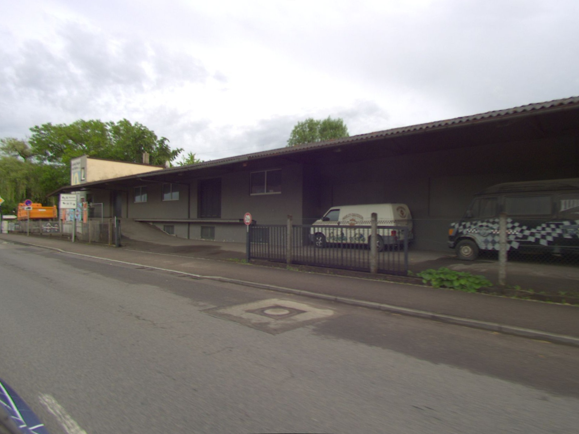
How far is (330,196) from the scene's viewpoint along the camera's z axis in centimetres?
1839

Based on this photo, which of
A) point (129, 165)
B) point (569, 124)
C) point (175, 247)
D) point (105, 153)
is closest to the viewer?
point (569, 124)

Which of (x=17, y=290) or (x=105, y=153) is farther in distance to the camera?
(x=105, y=153)

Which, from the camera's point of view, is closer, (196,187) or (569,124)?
(569,124)

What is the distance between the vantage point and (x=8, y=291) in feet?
27.0

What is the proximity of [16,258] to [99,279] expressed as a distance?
10.0m

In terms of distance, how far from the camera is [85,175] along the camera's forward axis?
127 feet

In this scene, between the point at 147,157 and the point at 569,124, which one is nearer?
the point at 569,124

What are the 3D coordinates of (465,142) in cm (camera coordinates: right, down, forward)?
(683, -280, 1396)

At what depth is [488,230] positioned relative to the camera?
11.0 meters

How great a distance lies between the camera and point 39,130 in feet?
164

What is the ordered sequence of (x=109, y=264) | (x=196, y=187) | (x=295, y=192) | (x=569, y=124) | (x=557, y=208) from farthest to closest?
(x=196, y=187) → (x=295, y=192) → (x=109, y=264) → (x=569, y=124) → (x=557, y=208)

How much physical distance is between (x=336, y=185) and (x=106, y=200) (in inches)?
1026

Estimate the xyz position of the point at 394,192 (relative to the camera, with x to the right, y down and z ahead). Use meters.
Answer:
(4.66, -1.06, 15.98)

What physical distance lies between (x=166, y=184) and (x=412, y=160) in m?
15.5

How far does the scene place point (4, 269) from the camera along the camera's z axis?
12362 millimetres

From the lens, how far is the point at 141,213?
29.8m

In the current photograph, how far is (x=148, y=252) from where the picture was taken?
19.0 meters

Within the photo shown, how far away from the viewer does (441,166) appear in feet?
47.7

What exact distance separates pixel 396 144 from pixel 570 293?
9.40 meters

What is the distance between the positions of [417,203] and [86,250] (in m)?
18.5

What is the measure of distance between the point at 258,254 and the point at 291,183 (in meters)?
4.56

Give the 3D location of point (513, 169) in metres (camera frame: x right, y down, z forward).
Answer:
(7.99, -1.66, 12.80)
